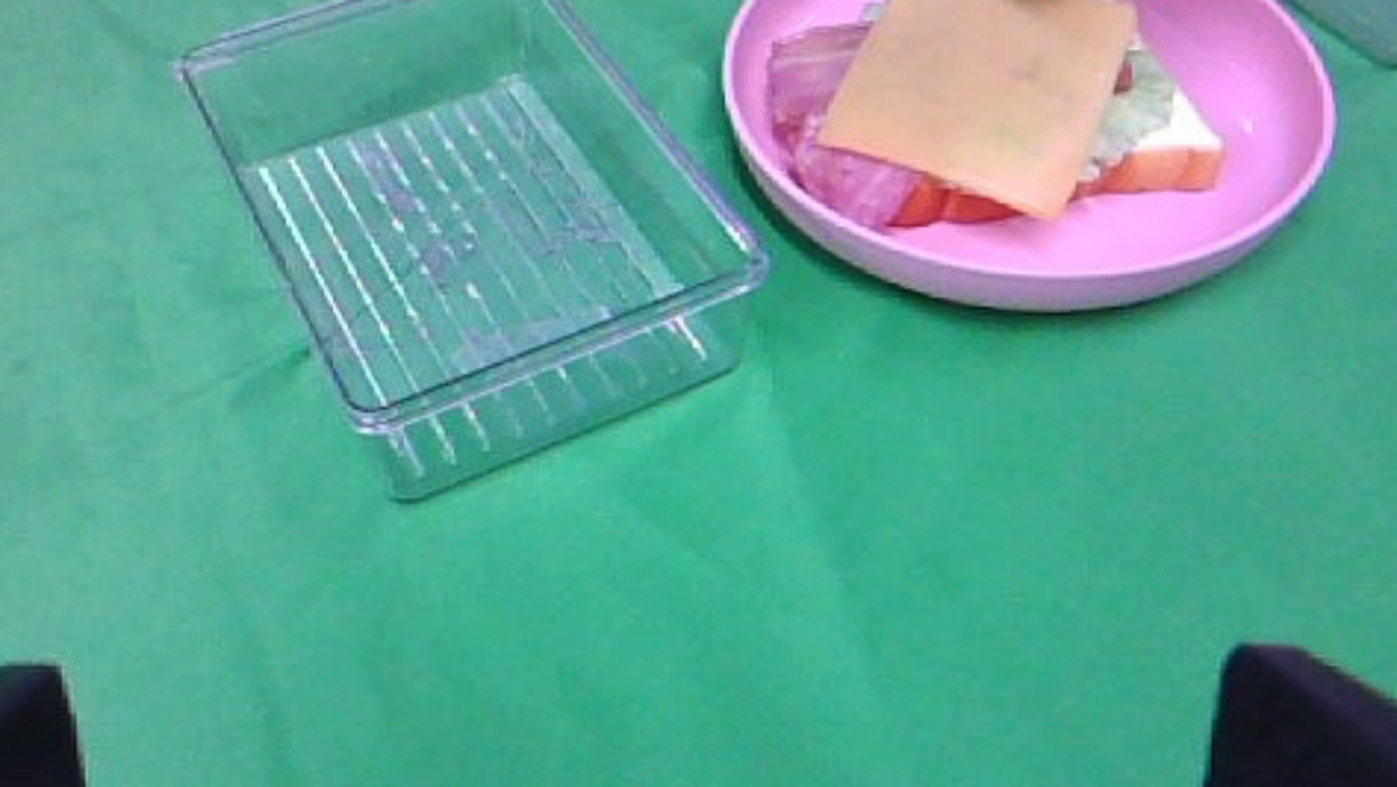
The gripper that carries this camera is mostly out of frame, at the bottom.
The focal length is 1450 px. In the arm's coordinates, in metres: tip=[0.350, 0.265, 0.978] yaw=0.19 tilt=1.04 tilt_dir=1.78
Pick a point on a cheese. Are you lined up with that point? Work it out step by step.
Cheese: at (977, 86)
Going straight down, the gripper lands: below the image
Offset right in the image ≈ 0.116 m
Offset up in the image ≈ 0.346 m
Image right, in the arm's axes = (cos(yaw), sin(yaw)) = (cos(0.19), sin(0.19)) = (0.982, 0.189)
Image up, in the arm's axes = (-sin(yaw), cos(yaw)) = (-0.189, 0.982)
Move = offset right · image right + offset up · image up = 0.116 · (0.982, 0.189) + 0.346 · (-0.189, 0.982) = (0.049, 0.362) m
Target = tip + move = (0.350, 0.265) + (0.049, 0.362) = (0.399, 0.627) m
Length of the move = √(0.049² + 0.362²) = 0.365 m
Lined up (within 0.02 m)? 0.365 ≥ 0.02, so no
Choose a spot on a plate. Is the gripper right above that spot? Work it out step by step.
Plate: at (1121, 249)
Going straight down, the gripper lands: below the image
Offset right in the image ≈ 0.162 m
Offset up in the image ≈ 0.292 m
Image right, in the arm's axes = (cos(yaw), sin(yaw)) = (cos(0.19), sin(0.19)) = (0.982, 0.189)
Image up, in the arm's axes = (-sin(yaw), cos(yaw)) = (-0.189, 0.982)
Move = offset right · image right + offset up · image up = 0.162 · (0.982, 0.189) + 0.292 · (-0.189, 0.982) = (0.104, 0.317) m
Target = tip + move = (0.350, 0.265) + (0.104, 0.317) = (0.454, 0.582) m
Length of the move = √(0.104² + 0.317²) = 0.334 m
Lined up (within 0.02 m)? 0.334 ≥ 0.02, so no
